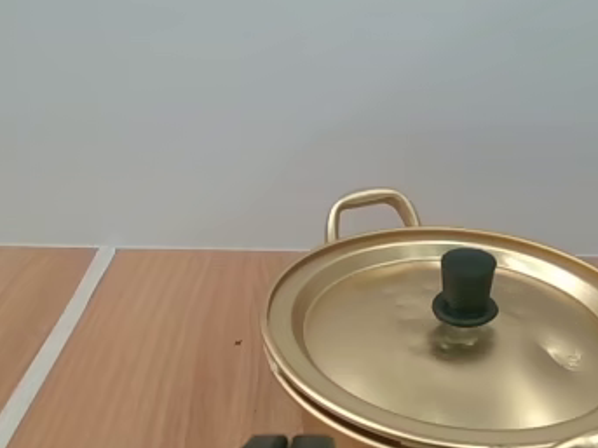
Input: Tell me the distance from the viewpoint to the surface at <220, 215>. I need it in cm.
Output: 49.1 centimeters
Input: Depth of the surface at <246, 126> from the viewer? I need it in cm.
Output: 46.2 centimeters
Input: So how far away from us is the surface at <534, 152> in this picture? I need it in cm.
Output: 45.9 centimeters
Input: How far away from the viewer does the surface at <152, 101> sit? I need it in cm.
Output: 45.8 centimeters
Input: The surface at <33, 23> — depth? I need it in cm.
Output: 44.0 centimeters
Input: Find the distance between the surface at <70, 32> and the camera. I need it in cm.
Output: 44.1 centimeters
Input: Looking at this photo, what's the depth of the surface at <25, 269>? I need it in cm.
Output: 48.0 centimeters
